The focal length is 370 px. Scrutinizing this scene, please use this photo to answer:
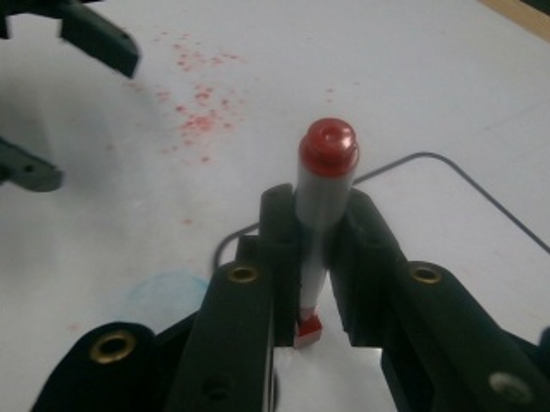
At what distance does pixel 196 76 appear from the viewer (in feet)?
0.894

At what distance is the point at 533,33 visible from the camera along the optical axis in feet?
1.158

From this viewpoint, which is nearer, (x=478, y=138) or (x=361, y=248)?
(x=361, y=248)

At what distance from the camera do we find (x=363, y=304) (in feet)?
0.259

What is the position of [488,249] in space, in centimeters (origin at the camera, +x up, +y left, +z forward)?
(-2.3, -11.2, 19.3)

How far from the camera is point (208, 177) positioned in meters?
0.215

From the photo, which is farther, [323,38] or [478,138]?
[323,38]

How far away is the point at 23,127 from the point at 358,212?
9.09 inches

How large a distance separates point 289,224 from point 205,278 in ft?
0.332

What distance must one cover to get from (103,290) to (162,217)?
46mm

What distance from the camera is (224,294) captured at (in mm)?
67

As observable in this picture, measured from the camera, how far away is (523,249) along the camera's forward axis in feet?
0.638

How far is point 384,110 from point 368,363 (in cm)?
17.4

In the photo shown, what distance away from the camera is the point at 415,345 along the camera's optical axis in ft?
0.203

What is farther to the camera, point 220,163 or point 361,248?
point 220,163

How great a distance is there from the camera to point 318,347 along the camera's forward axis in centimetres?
15.8

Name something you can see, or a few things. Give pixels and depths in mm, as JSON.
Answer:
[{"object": "red marker", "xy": [322, 213], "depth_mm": 86}]

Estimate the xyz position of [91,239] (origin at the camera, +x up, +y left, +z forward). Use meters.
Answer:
(-0.017, 0.091, 0.187)
